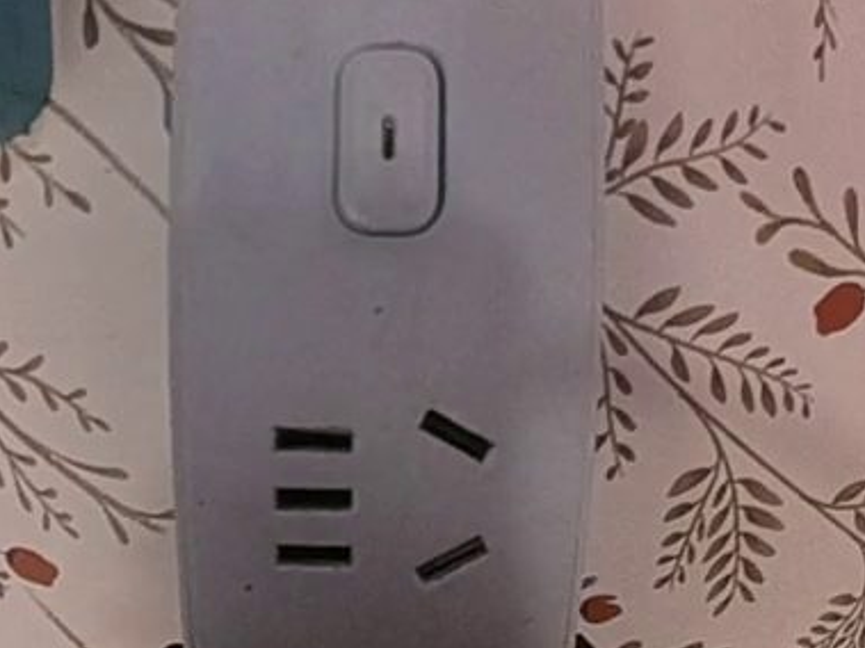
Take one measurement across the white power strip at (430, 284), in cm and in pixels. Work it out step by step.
Actual span ≈ 3.7 cm
Opposite edges: (173, 280), (593, 287)
Span in the image = sqrt((593 - 173)^2 + (287 - 280)^2) = 420 px
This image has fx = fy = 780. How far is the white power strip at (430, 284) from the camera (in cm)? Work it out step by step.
Distance from the camera = focal length * actual span / span in the image = 780 * 3.7 / 420 = 6.9 cm
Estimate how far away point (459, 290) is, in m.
0.067
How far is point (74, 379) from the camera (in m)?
0.103
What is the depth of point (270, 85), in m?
0.064
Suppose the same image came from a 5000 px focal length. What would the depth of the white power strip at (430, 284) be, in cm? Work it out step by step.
Distance from the camera = focal length * actual span / span in the image = 5000 * 3.7 / 420 = 44.0 cm
